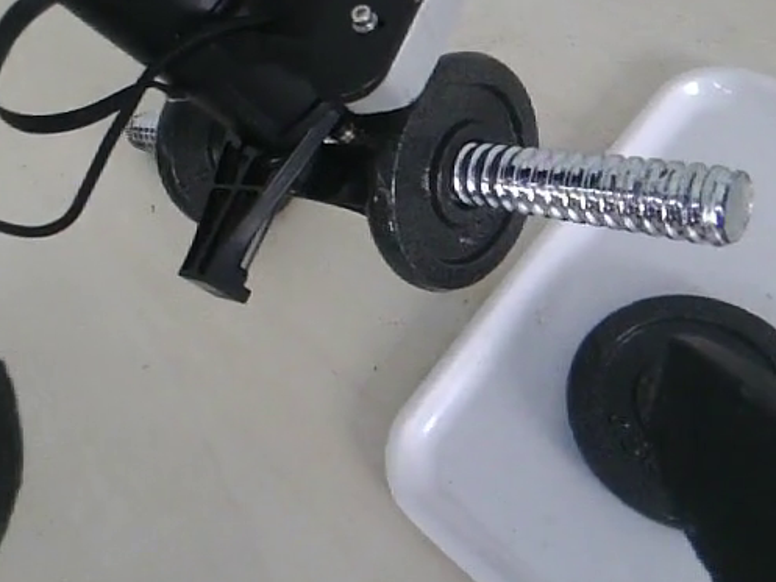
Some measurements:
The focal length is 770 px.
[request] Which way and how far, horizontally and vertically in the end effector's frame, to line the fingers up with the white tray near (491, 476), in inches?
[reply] right 2.8 and down 6.1
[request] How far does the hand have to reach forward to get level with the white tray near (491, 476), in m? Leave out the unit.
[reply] 0.163
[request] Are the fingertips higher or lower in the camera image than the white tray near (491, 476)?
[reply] higher
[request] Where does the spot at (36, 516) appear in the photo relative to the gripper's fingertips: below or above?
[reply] below
